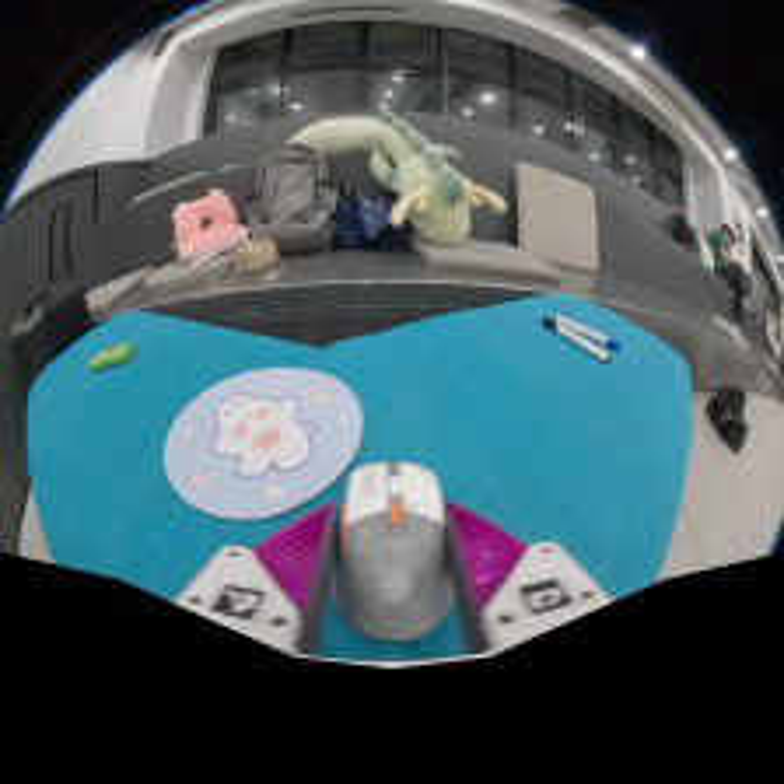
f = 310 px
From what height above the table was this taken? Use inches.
7.5
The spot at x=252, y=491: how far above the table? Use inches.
0.0
